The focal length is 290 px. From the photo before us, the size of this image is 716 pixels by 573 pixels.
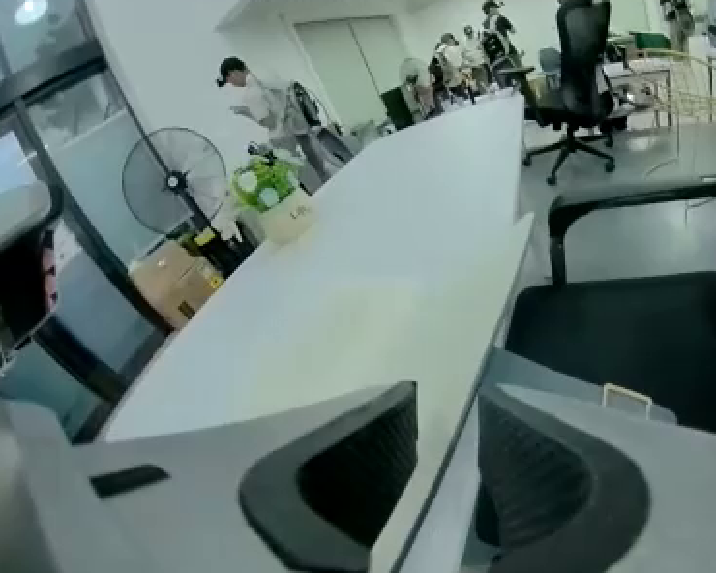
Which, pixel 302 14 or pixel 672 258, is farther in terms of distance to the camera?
pixel 302 14

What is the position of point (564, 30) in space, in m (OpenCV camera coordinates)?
(0.877, -1.189, 0.790)

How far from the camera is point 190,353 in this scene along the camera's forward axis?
49.8cm

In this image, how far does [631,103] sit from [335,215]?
248.1 cm

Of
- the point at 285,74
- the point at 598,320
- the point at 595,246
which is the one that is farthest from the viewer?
the point at 285,74

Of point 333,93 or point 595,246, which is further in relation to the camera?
point 333,93

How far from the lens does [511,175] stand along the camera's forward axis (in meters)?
0.37

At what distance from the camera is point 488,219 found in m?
0.33

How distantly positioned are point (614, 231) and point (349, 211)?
4.295 feet

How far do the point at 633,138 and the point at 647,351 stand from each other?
211.6 centimetres

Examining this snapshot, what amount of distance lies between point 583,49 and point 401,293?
1.62 meters

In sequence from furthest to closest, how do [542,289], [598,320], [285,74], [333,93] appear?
[333,93], [285,74], [542,289], [598,320]

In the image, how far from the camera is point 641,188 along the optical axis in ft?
1.00

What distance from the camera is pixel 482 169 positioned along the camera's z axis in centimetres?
43.3

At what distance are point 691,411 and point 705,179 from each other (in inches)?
14.57

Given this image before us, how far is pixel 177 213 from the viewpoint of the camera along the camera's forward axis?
3.00m

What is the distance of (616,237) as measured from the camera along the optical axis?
39.21 inches

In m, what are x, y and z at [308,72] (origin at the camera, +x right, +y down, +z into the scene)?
(-0.876, -2.978, 3.606)

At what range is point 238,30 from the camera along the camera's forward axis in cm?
276.9

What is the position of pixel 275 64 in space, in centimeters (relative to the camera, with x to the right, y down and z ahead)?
(-123.9, -276.9, 322.3)

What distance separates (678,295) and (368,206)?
62.5cm

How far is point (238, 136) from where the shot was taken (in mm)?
3062

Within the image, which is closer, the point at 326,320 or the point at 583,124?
the point at 326,320
